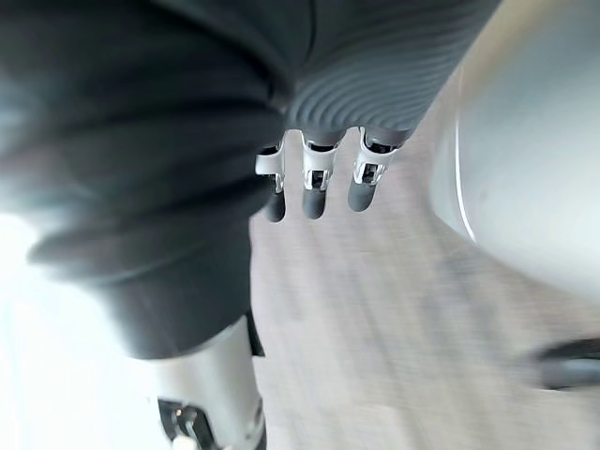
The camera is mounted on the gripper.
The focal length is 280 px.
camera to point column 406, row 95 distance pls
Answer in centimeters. 8.1 cm.
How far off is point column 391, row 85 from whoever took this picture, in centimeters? 7.6 cm.
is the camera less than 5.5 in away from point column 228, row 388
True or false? True.
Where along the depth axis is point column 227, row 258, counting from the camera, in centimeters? 6.5 cm.
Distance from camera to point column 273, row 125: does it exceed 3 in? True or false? False.
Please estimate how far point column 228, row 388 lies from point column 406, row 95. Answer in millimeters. 91 mm.
